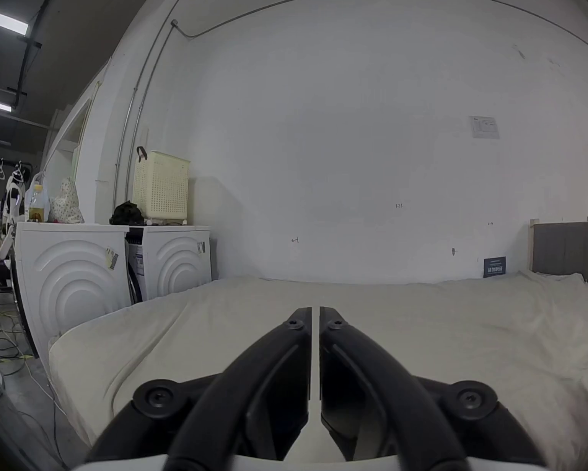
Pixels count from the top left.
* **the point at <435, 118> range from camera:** 1.05 m
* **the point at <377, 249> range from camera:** 1.21 m
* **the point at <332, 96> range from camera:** 1.26 m
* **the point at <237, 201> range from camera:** 1.53 m
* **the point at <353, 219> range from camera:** 1.26 m
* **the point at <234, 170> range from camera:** 1.53 m
